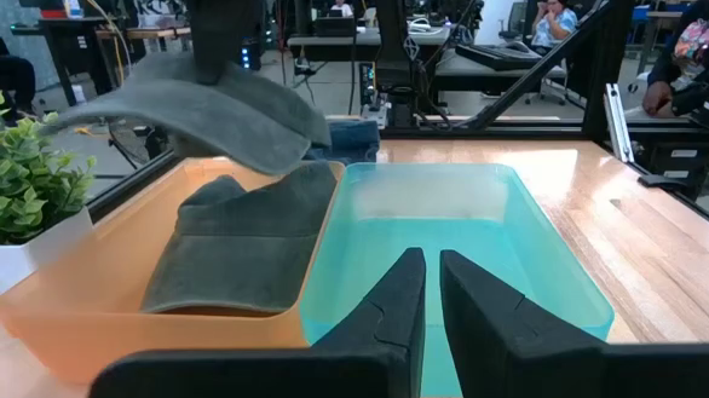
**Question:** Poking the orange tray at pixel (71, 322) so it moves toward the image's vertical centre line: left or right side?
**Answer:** left

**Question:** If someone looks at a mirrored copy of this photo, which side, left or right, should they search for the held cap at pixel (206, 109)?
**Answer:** right

